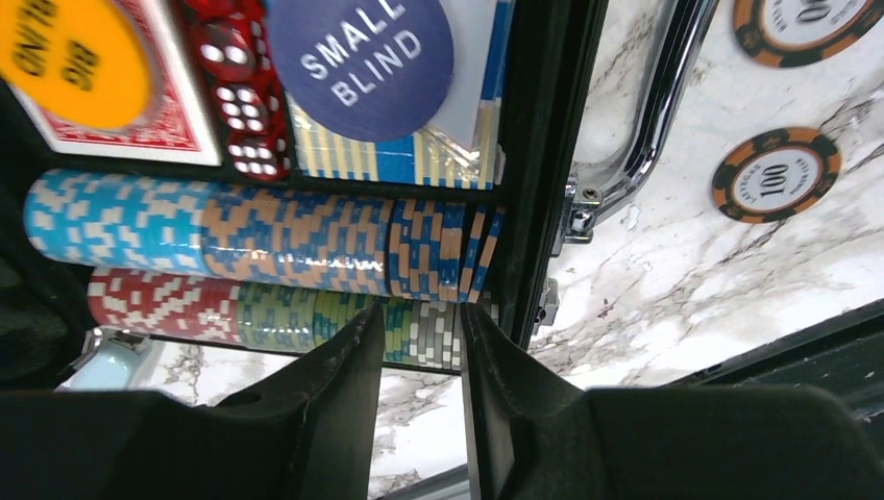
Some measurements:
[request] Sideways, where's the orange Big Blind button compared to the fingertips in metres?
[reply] 0.099 metres left or so.
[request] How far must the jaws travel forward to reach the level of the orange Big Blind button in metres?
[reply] 0.045 metres from the fingertips.
